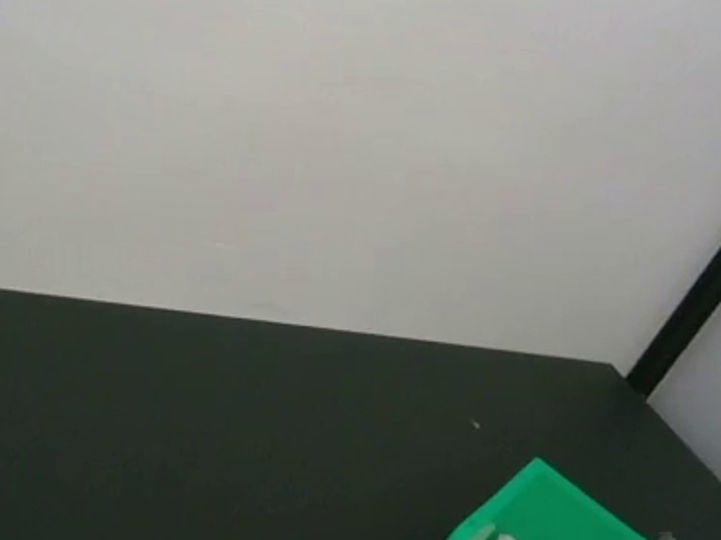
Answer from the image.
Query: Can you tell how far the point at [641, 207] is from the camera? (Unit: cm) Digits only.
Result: 93.9
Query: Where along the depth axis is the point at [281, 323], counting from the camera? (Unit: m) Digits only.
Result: 0.834
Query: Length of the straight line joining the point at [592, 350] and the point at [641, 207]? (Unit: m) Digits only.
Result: 0.219
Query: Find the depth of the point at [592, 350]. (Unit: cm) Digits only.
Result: 106.2
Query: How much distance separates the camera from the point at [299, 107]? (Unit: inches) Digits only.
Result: 28.0
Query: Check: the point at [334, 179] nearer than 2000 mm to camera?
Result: Yep
